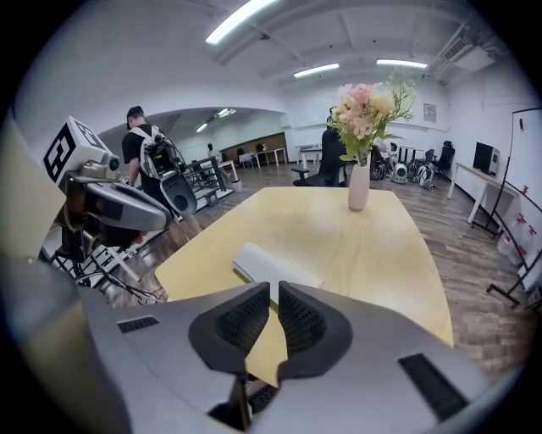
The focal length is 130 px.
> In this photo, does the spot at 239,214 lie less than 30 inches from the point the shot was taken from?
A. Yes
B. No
A
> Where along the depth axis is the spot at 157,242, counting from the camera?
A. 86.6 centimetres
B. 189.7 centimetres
B
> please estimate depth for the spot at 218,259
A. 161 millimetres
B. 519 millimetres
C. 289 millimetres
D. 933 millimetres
C
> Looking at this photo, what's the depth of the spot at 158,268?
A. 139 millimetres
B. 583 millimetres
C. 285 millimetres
C
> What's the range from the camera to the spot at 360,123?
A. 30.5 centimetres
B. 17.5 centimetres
B
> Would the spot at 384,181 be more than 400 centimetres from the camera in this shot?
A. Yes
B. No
B
